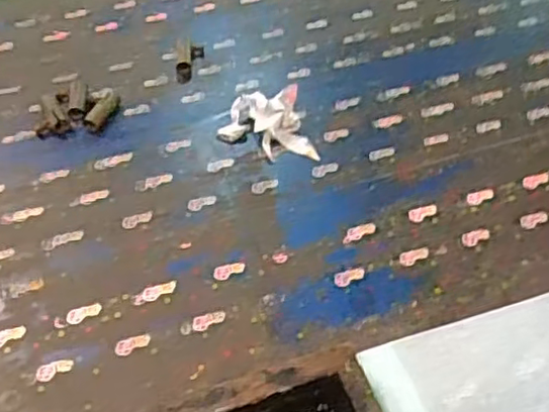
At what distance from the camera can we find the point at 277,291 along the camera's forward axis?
662 millimetres

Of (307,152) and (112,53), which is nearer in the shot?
(307,152)

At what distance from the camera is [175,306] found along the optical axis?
2.126 feet

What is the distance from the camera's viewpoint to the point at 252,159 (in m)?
0.79

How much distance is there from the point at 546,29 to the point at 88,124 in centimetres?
69.8

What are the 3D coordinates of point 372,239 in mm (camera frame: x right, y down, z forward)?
(108, 37, 711)

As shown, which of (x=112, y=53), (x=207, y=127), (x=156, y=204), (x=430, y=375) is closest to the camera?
(x=430, y=375)

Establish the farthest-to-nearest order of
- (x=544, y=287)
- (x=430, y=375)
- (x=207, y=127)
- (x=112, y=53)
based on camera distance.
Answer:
(x=112, y=53) > (x=207, y=127) > (x=544, y=287) > (x=430, y=375)

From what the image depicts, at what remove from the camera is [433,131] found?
2.737 ft

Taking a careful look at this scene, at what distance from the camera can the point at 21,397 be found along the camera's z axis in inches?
22.88

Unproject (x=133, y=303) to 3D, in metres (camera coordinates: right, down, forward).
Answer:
(-0.142, 0.099, 0.649)

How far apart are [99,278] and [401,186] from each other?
0.36 meters

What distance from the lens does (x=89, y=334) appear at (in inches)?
24.68

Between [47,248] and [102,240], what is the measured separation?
0.196 ft

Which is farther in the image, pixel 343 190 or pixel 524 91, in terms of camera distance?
pixel 524 91

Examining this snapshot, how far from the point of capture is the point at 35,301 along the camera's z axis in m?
0.65

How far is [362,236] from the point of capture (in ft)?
2.34

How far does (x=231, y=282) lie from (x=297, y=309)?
0.08 m

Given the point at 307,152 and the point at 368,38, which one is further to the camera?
the point at 368,38

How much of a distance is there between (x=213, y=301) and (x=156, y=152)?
0.784ft

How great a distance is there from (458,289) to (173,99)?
0.45m

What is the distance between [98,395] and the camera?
0.58 meters

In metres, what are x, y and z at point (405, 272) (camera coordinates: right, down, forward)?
(0.139, 0.070, 0.678)
